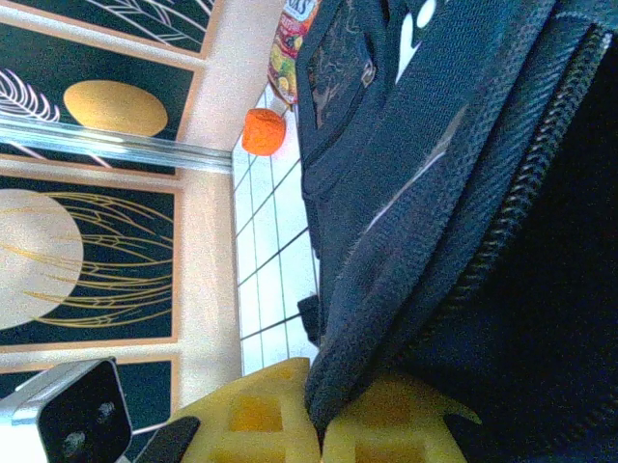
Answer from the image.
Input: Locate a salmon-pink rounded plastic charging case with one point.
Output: This image doesn't seem to have a salmon-pink rounded plastic charging case in it.
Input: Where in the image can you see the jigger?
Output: The camera can't see the jigger from here.
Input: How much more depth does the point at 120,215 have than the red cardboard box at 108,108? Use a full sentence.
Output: This image doesn't seem to have a red cardboard box in it.
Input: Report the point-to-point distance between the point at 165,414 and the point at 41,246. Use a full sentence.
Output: distance from the point at 165,414 to the point at 41,246 is roughly 14.9 inches
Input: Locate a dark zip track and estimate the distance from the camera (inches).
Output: 502,242, 2.2 inches
